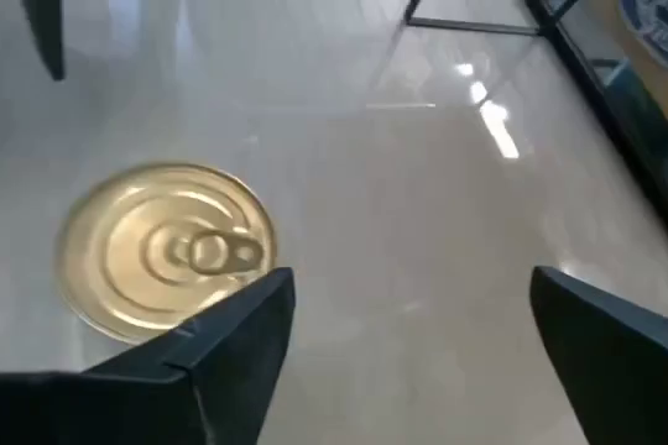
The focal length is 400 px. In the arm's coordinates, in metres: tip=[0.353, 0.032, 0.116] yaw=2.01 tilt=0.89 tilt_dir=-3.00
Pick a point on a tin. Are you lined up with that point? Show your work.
Tin: at (170, 247)
Spot straight below the gripper: (320, 362)
Offset right in the picture ≈ -0.080 m
Offset up in the picture ≈ 0.037 m
Picture right, in the arm's axes = (cos(yaw), sin(yaw)) = (cos(2.01), sin(2.01)) = (-0.425, 0.905)
Picture up, in the arm's axes = (-sin(yaw), cos(yaw)) = (-0.905, -0.425)
Move = offset right · picture right + offset up · picture up = -0.080 · (-0.425, 0.905) + 0.037 · (-0.905, -0.425) = (0.001, -0.088) m
New position = tip + move = (0.353, 0.032) + (0.001, -0.088) = (0.354, -0.056) m
Length of the move = √(0.001² + (-0.088)²) = 0.088 m
Lined up (within 0.02 m)? 0.088 ≥ 0.02, so no
